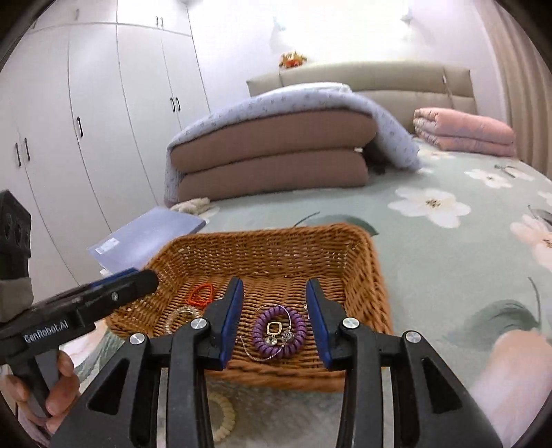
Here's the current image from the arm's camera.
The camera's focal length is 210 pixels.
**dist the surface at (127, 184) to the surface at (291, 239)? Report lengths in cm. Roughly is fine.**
125

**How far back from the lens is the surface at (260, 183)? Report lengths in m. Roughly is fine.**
0.58

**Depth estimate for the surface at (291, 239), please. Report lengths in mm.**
264

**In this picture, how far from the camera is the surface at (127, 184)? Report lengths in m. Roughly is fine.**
1.06

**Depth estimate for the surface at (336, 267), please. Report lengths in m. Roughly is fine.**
0.25

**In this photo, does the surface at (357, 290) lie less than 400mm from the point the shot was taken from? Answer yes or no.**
Yes

